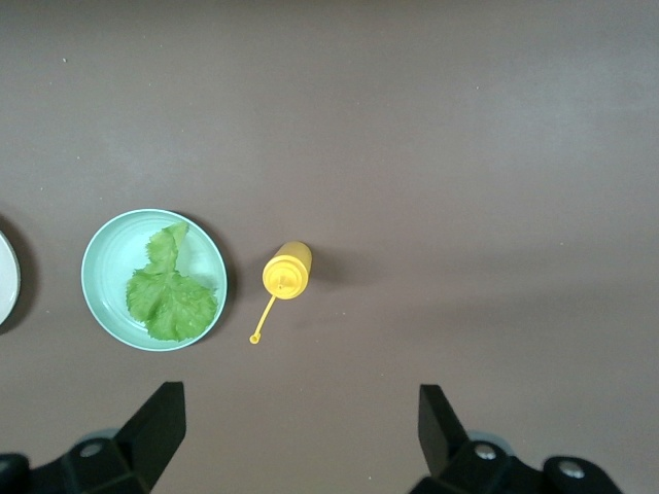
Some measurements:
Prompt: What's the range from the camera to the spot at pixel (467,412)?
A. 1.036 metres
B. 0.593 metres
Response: B. 0.593 metres

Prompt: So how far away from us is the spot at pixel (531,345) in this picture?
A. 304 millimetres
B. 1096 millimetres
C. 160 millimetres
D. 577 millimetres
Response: D. 577 millimetres

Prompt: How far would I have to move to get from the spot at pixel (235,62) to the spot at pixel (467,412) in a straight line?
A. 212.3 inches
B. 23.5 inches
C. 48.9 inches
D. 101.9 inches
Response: B. 23.5 inches

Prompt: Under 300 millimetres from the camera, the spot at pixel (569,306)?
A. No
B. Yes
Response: A. No

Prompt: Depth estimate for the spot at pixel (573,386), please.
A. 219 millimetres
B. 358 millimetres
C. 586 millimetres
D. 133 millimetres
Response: C. 586 millimetres

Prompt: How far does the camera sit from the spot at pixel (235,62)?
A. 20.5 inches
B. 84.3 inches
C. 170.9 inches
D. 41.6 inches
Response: A. 20.5 inches

